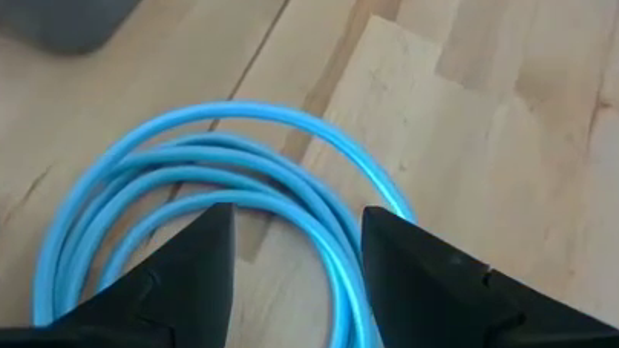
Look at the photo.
The range from the camera to the spot at pixel [74, 233] is 20 centimeters.
From the look of it, the spot at pixel [327, 246] is 22 centimeters from the camera.
The estimated depth of the spot at pixel [264, 302] from the camera is 21 centimeters.
The estimated depth of the spot at pixel [230, 158] from the camera is 22 centimeters.
The image puts the spot at pixel [393, 325] at a depth of 9 centimeters.
